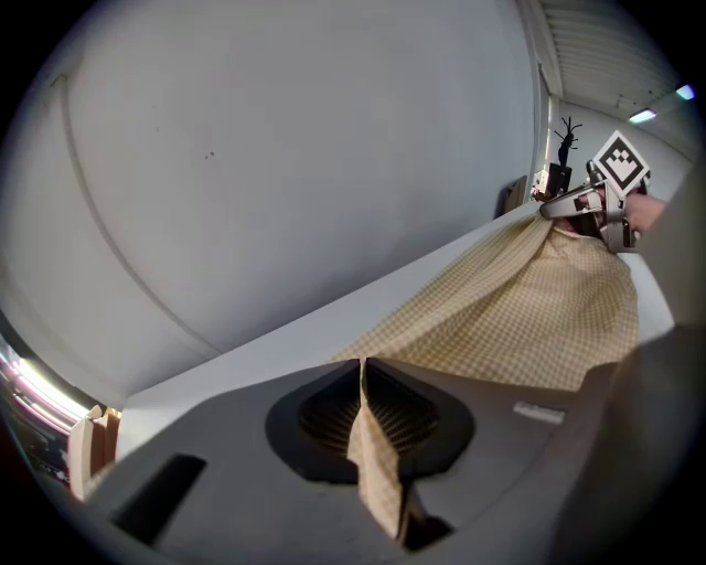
the point at (x=462, y=209) range from camera: 406 mm
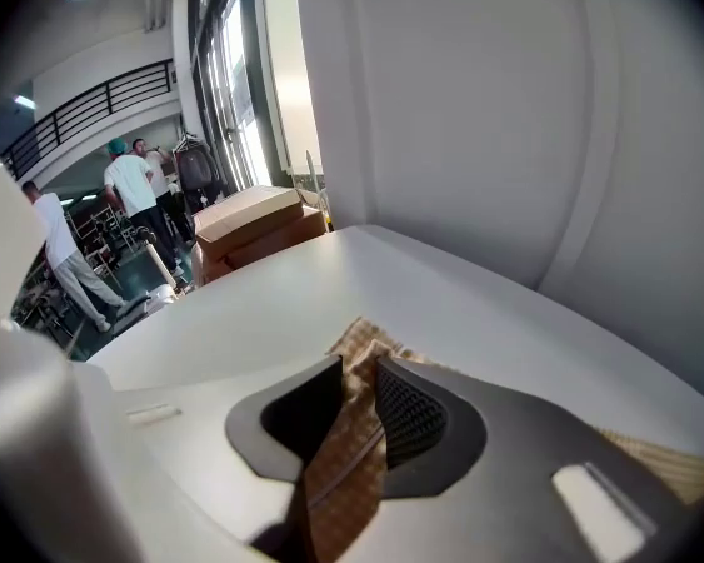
the point at (x=507, y=190) range from camera: 143 mm
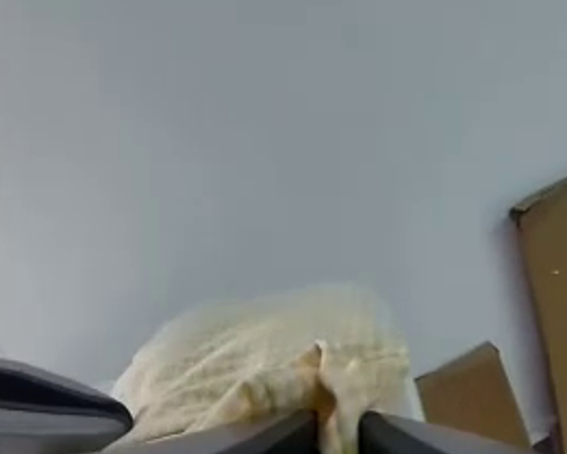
the point at (x=342, y=190) range from camera: 459 mm
